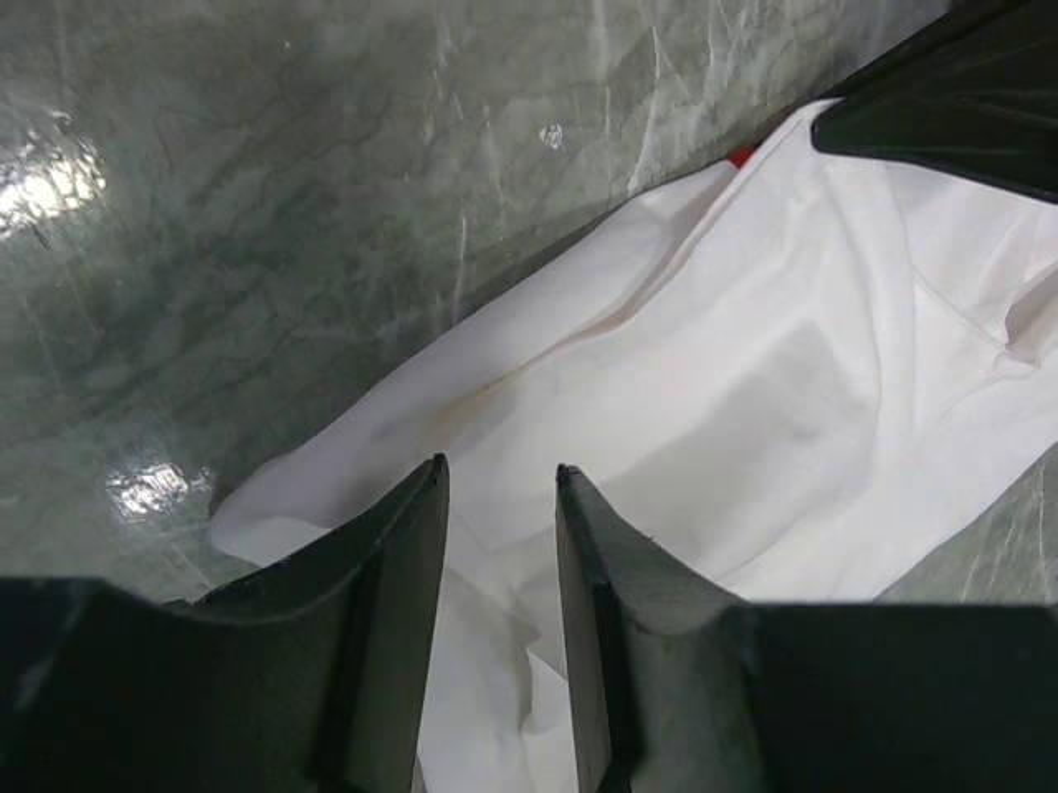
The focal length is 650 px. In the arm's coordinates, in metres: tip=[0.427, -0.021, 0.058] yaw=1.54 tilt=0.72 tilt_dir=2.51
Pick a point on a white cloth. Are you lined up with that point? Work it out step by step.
White cloth: at (791, 359)
Where the gripper would land if lowered vertically: (457, 437)
Error right in the picture ≈ 0.128 m
Error up in the picture ≈ 0.008 m
Picture right, in the arm's axes = (cos(yaw), sin(yaw)) = (cos(1.54), sin(1.54)) = (0.031, 1.000)
Picture up, in the arm's axes = (-sin(yaw), cos(yaw)) = (-1.000, 0.031)
Move = error right * picture right + error up * picture up = 0.128 * (0.031, 1.000) + 0.008 * (-1.000, 0.031) = (-0.004, 0.128) m
Target = tip + move = (0.427, -0.021) + (-0.004, 0.128) = (0.423, 0.107) m
Length of the move = sqrt((-0.004)^2 + 0.128^2) = 0.128 m
Lined up (within 0.02 m)? 0.128 >= 0.02, so no
